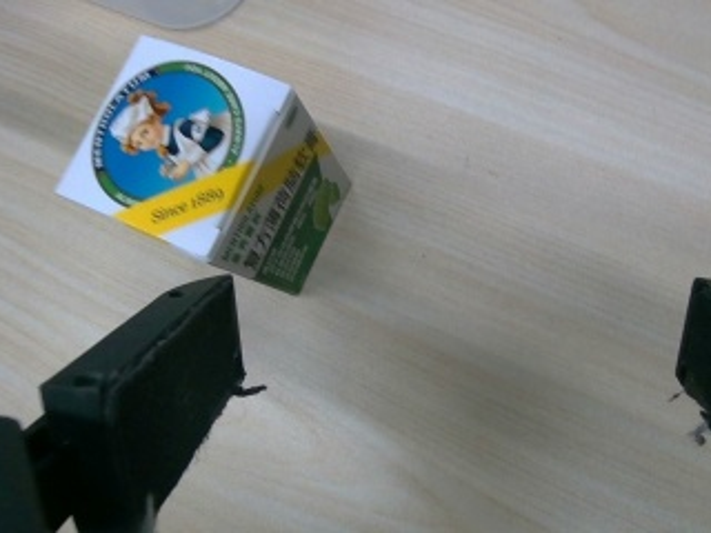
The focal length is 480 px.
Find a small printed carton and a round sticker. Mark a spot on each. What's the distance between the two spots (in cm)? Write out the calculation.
Small printed carton: at (203, 163), depth ≈ 11.2 cm
Round sticker: at (169, 127), depth ≈ 11.4 cm
Difference across the image ≈ 1.3 cm
Depth difference = 11.4 - 11.2 = 0.2 cm
Total distance = √(difference across the image² + depth difference²) = √(1.3² + 0.2²) = 1.3 cm
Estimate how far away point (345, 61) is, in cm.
18.7
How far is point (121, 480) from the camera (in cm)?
6.0
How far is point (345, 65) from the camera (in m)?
0.186
